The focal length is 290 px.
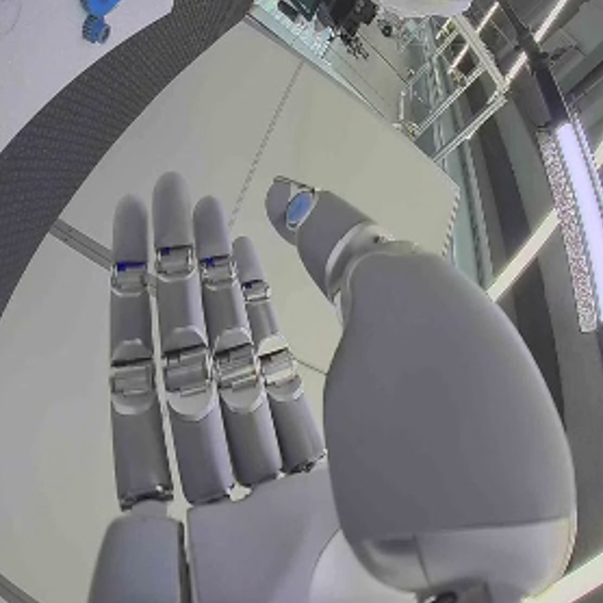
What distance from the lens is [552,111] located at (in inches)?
17.34

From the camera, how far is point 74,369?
0.895 metres

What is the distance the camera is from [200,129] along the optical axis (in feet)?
3.958

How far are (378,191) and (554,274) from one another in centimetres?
164.7

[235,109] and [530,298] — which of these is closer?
[235,109]

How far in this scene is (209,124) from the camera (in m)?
1.207

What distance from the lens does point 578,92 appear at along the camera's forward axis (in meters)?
1.821

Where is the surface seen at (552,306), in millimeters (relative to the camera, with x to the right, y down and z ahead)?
(1923, 39, 1736)

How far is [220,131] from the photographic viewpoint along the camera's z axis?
122.2cm

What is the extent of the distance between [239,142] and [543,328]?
2.329 metres

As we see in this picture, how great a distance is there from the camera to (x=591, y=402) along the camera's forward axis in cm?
129.8

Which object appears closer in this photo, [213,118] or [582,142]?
[582,142]

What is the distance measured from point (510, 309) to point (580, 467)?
1.149 metres

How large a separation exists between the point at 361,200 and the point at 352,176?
0.100 metres

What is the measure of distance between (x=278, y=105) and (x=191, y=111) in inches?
15.60

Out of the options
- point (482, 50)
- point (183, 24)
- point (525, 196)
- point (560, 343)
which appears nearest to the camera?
point (183, 24)

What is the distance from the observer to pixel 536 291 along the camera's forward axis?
73.81 inches

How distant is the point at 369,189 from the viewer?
4.357ft

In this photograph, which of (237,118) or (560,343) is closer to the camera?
(237,118)

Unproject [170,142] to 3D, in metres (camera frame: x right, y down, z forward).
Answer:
(-0.606, -0.571, 1.195)

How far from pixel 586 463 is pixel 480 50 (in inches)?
84.47

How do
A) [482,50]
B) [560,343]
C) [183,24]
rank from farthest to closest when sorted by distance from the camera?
[560,343] > [482,50] > [183,24]

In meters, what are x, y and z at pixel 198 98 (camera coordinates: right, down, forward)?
(-0.482, -0.728, 1.174)
